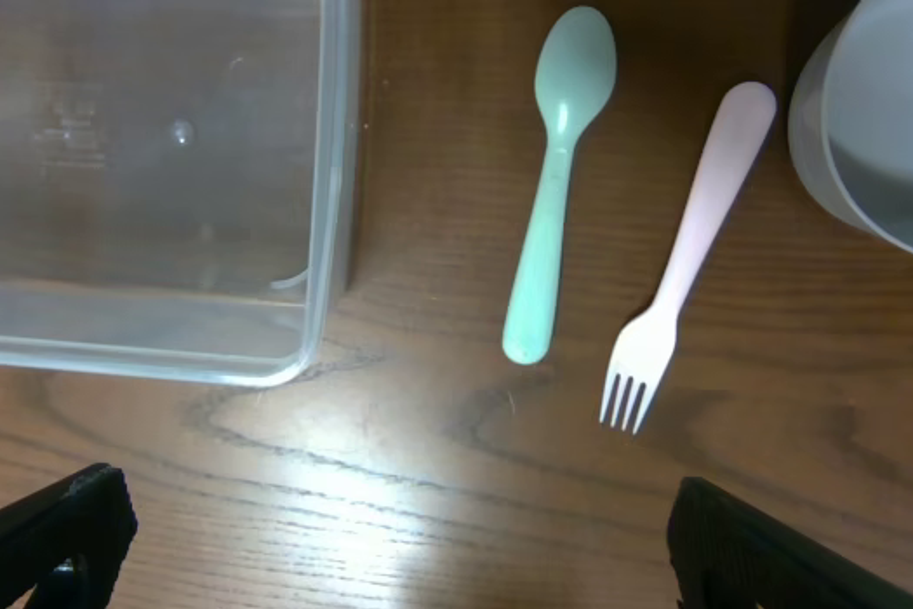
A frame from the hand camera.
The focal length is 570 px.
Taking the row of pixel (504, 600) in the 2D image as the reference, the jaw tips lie above it.
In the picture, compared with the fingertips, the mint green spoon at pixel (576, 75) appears higher.
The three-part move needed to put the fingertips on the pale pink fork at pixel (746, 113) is 15 cm to the right, 5 cm up and 18 cm forward.
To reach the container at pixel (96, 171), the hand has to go left.
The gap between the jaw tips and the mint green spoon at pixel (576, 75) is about 21 cm.
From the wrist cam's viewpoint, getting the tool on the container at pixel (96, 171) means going up.
